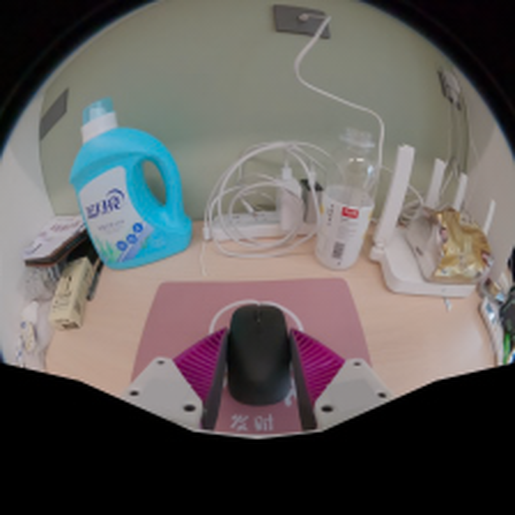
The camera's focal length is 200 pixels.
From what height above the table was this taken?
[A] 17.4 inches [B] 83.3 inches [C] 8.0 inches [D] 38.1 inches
C

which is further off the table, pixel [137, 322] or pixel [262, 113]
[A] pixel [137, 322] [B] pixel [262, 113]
B

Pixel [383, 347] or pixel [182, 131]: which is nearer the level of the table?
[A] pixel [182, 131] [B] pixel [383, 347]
B

